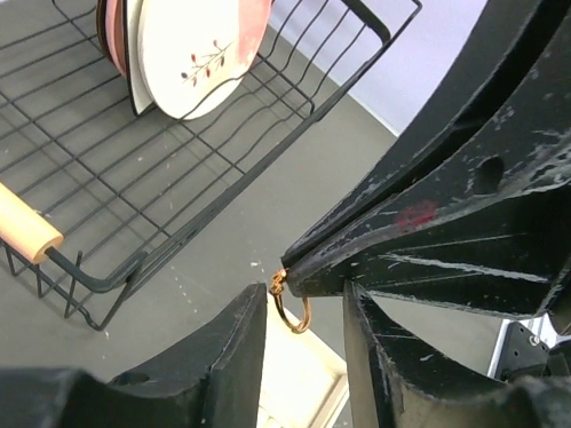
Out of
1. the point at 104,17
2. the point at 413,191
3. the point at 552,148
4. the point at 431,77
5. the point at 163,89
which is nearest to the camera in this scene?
the point at 552,148

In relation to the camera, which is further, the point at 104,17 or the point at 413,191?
the point at 104,17

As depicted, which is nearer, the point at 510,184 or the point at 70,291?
the point at 510,184

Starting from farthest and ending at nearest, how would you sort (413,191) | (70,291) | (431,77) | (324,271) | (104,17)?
1. (431,77)
2. (104,17)
3. (70,291)
4. (324,271)
5. (413,191)

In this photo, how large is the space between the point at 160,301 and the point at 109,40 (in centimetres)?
24.3

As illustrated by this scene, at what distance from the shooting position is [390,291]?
0.480ft

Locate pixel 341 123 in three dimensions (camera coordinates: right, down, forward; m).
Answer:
(0.080, -0.128, 0.637)

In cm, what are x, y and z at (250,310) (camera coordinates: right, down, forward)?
(-0.9, 2.5, 11.4)

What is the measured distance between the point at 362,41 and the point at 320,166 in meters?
0.22

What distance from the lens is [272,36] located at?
2.152 feet

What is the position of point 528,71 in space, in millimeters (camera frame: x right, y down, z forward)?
(52, -31, 96)

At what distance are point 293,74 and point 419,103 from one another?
0.645ft

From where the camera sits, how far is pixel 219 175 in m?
0.51

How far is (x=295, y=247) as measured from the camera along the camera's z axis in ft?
0.49

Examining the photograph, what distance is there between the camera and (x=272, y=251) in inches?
19.48

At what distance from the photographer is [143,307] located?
16.15 inches

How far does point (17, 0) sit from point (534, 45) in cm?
55.9

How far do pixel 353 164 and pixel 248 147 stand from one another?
0.15 m

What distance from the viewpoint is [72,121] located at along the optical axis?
1.523 feet

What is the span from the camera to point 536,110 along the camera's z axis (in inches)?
3.40

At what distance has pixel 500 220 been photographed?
0.397 ft

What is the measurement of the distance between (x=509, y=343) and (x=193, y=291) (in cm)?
41.4

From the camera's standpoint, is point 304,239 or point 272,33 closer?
point 304,239
